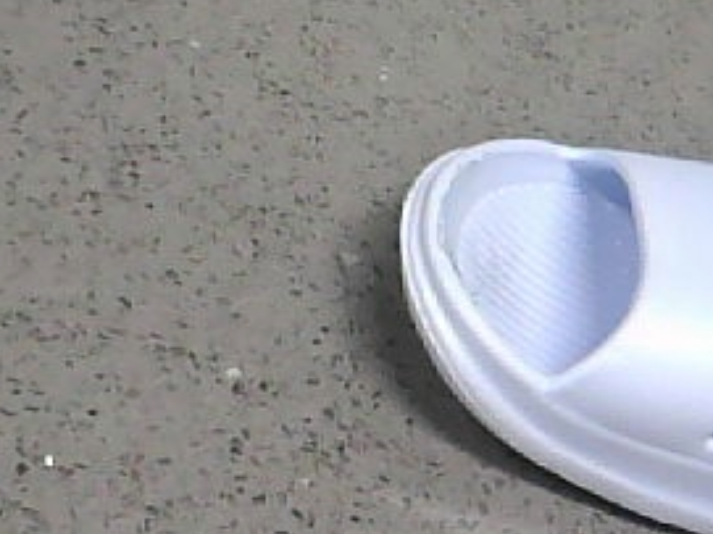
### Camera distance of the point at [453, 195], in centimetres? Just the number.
28.1

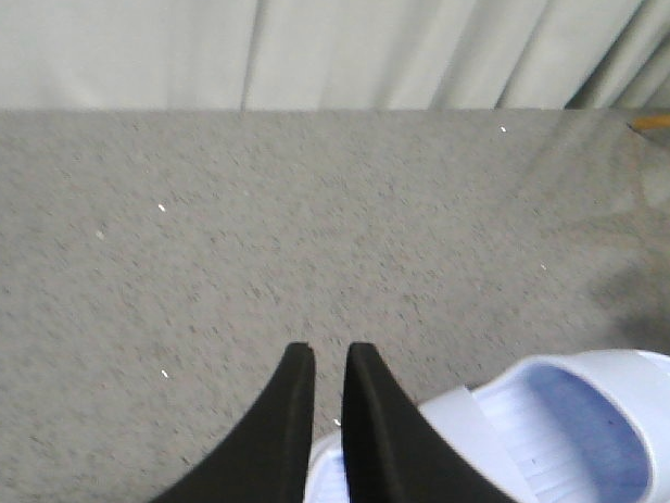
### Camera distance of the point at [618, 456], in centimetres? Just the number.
29.4

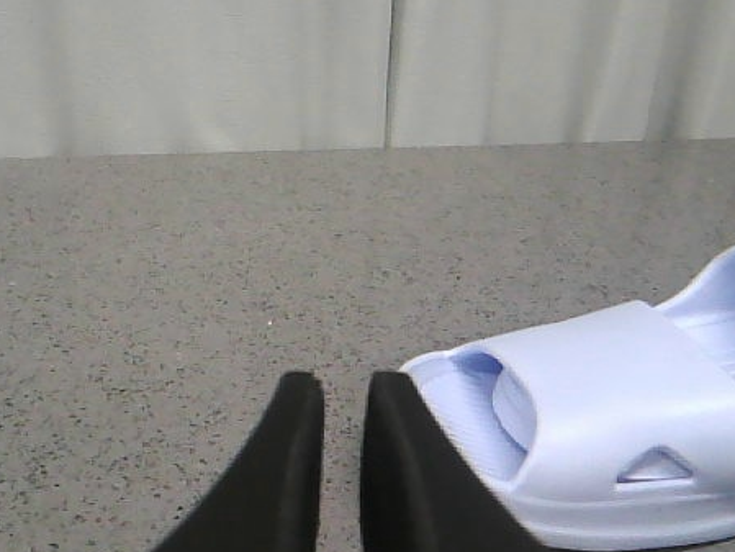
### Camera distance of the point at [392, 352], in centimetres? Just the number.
40.0

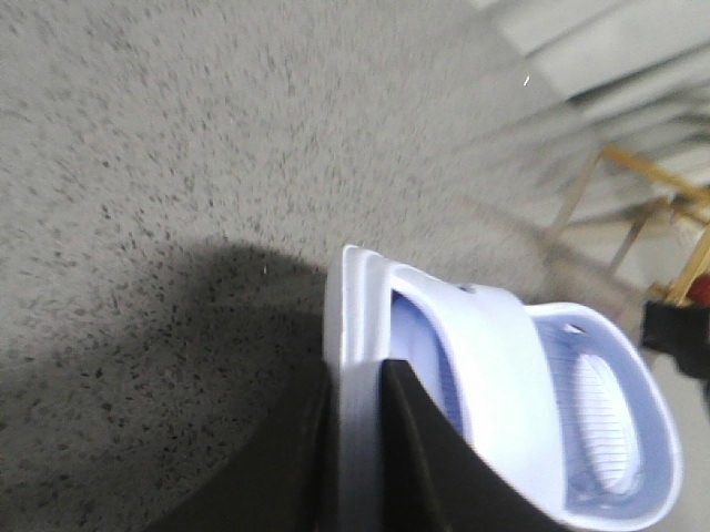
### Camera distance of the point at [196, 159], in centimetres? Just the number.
20.5

